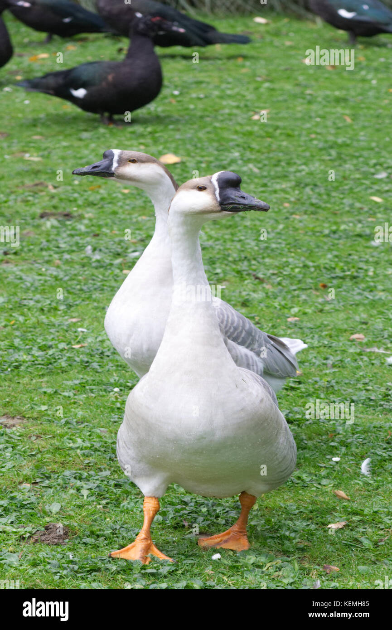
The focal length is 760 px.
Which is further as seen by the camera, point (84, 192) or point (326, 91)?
point (326, 91)

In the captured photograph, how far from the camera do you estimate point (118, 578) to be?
363 centimetres

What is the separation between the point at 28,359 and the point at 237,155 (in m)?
5.93

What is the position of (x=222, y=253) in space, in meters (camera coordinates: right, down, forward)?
(0.30, -0.68, 8.47)

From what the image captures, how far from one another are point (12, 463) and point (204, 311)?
1861 mm

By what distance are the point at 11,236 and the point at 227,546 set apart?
18.2ft

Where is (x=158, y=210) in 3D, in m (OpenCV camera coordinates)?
(-0.25, -0.69, 5.05)

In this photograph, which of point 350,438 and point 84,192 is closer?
point 350,438

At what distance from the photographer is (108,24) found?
14477 millimetres

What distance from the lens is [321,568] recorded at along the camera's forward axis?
3902 millimetres

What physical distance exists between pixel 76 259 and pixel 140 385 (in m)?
4.67

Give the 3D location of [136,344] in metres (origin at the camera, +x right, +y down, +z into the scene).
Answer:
(-0.36, 0.18, 4.60)

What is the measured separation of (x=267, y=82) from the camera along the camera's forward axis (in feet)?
46.3

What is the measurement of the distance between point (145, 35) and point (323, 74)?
15.7 ft

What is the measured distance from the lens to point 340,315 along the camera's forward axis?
7387 millimetres

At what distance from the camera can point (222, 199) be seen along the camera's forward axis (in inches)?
134

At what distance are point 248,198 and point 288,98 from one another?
10676mm

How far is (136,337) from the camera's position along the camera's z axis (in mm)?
4586

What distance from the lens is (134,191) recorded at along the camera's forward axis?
395 inches

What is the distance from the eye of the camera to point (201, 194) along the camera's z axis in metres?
3.46
